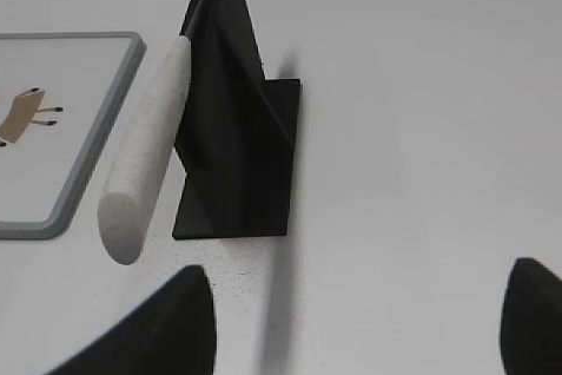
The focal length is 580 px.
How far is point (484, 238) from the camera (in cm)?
38.8
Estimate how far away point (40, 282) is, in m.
0.385
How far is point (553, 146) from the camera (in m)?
0.435
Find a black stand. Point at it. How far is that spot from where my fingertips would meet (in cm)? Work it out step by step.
Where the fingertips would meet: at (360, 308), depth ≈ 12.1 cm
Black stand: at (237, 132), depth ≈ 38.6 cm
Ahead = object depth - fingertip depth = 38.6 - 12.1 = 26.5 cm
Right of the fingertips ≈ -8.5 cm
Down from the fingertips ≈ -6.2 cm
Total distance = sqrt(ahead^2 + right^2 + down^2) = sqrt(26.5^2 + (-8.5)^2 + (-6.2)^2) = 28.5 cm
